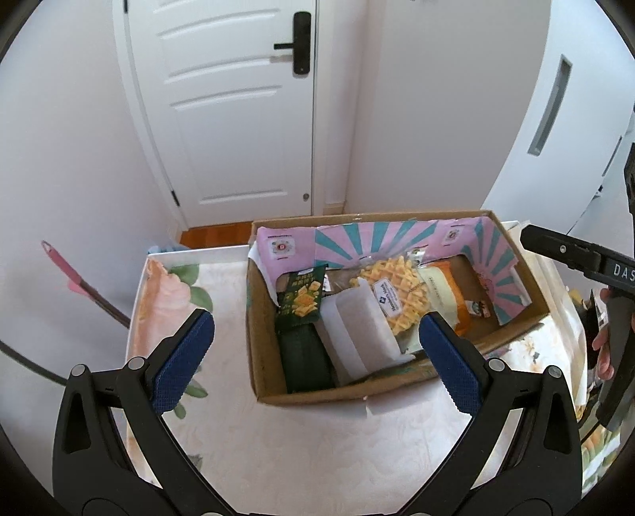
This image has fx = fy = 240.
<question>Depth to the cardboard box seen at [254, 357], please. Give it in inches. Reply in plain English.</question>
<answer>Close to 6.3 inches.</answer>
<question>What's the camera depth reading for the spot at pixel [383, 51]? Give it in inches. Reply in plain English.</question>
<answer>The depth is 23.2 inches.</answer>
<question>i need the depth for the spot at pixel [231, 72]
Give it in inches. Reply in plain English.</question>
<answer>Roughly 29.2 inches from the viewpoint.</answer>
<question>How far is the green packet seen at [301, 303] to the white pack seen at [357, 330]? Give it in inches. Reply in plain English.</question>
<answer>It comes to 2.7 inches.</answer>
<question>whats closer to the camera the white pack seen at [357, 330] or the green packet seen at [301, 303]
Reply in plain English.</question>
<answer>The white pack is nearer the lens.</answer>
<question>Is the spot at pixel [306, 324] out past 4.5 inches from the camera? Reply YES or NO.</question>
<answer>YES</answer>
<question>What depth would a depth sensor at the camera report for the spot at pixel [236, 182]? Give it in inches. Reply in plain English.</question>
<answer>About 46.0 inches from the camera.</answer>
